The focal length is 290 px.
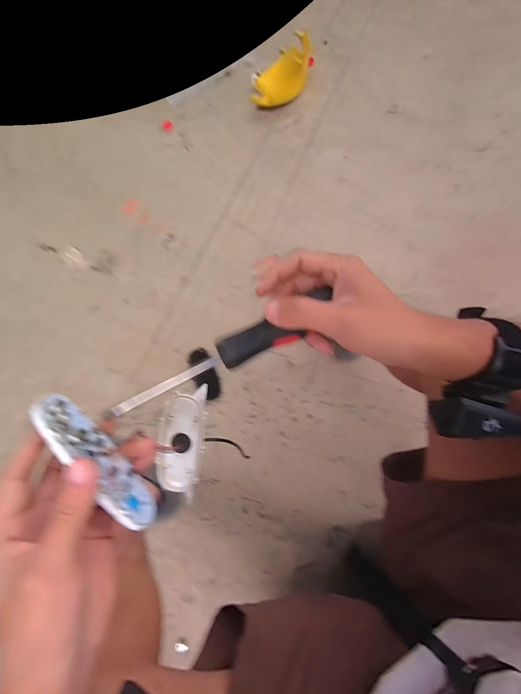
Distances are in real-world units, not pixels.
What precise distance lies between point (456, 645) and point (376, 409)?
41.6cm

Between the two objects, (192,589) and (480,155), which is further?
(480,155)

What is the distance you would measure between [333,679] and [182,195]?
102.1 cm

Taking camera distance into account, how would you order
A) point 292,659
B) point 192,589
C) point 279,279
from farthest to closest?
point 192,589, point 292,659, point 279,279

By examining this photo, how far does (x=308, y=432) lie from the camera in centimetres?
64.2

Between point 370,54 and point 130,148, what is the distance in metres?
0.920

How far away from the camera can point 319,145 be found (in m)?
0.935

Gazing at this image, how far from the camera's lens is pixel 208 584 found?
550 mm

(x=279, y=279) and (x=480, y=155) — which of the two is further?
(x=480, y=155)

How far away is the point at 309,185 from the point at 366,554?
0.913 meters

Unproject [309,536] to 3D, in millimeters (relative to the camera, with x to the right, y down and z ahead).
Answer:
(96, 375, 579)

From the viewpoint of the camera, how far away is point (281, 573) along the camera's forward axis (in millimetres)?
555

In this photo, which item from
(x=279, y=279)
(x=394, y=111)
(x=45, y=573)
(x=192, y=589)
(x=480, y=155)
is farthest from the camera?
(x=394, y=111)

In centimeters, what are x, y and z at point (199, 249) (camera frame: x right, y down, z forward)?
(-16.8, -26.8, 80.1)

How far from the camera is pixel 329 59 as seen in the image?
1.025 metres

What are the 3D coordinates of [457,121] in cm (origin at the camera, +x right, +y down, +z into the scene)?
(65.3, -74.6, 96.1)

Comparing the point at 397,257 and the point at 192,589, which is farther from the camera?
the point at 397,257

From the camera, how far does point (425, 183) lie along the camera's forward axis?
85.5 cm

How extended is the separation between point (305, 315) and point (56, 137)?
1246mm

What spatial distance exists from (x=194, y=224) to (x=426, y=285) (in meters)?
0.652

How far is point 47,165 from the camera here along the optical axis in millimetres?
933

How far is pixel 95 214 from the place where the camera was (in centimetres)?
86.2

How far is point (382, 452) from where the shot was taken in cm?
62.3
